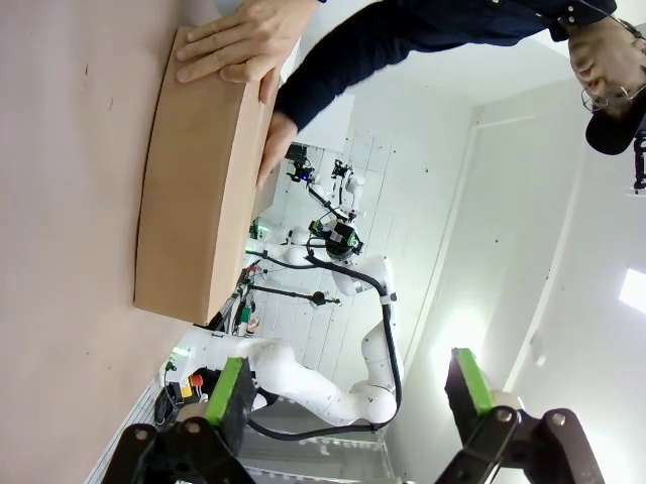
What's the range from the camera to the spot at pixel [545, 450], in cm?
8.0 centimetres.

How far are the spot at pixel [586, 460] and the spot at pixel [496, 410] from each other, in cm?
3.3 centimetres.

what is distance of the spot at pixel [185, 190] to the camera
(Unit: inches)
15.5 inches.

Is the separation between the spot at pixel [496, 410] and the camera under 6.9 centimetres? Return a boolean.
False

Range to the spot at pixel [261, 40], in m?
0.329 metres.

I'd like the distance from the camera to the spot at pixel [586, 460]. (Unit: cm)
6.5 centimetres.

